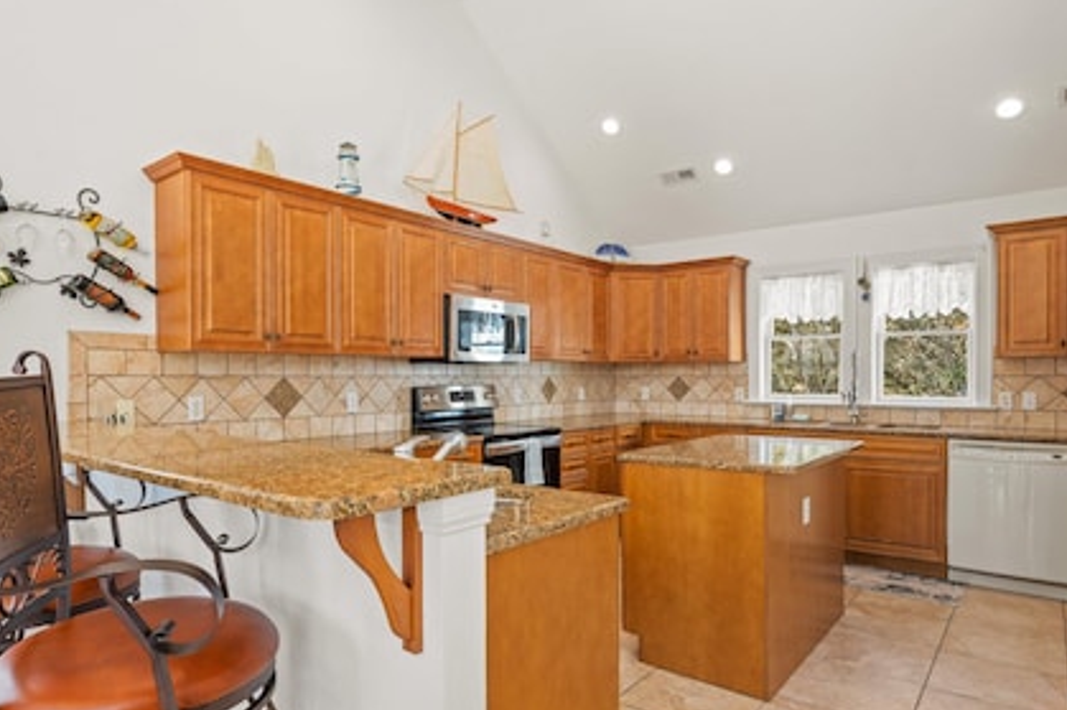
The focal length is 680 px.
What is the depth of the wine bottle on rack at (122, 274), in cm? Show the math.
Edge pixels: (87, 254), (158, 292)
True size ~ 36.8 cm
Apparent size = sqrt((158 - 87)**2 + (292 - 254)**2) = 81 px
Depth = focal length * true size / apparent size = 680 * 36.8 / 81 = 308.9 cm
